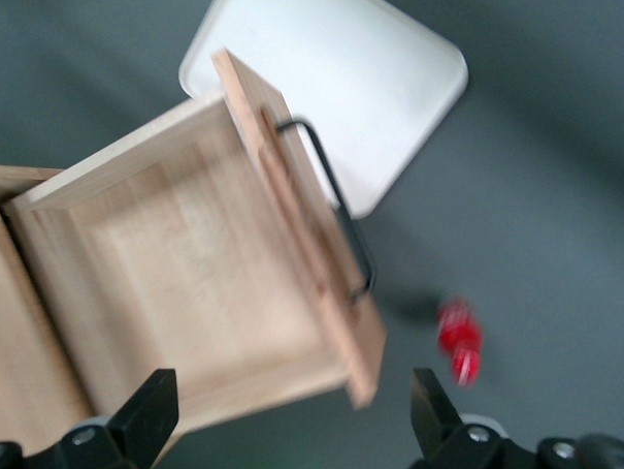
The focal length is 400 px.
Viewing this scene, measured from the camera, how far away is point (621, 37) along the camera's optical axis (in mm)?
493

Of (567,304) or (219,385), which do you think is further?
(567,304)

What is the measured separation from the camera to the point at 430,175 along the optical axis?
57.0 cm

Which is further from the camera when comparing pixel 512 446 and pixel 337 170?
pixel 337 170

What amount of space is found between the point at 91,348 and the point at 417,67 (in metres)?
0.535

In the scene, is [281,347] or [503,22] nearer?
[281,347]

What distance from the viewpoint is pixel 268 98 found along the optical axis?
34.2 centimetres

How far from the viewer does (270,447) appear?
0.692 m

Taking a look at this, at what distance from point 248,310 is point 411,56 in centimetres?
41.8

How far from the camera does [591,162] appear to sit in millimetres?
516

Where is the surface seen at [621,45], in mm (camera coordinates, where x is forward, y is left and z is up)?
(494, -388, 236)

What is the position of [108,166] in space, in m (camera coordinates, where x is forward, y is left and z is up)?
(0.367, 0.188, 0.062)

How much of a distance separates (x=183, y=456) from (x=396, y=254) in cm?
55.7

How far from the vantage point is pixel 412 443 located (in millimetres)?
624

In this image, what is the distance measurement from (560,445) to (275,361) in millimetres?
314

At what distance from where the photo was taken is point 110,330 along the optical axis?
0.416 metres

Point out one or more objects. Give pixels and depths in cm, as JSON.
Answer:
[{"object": "open drawer", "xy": [198, 280], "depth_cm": 39.6}]

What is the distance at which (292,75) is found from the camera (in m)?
0.603
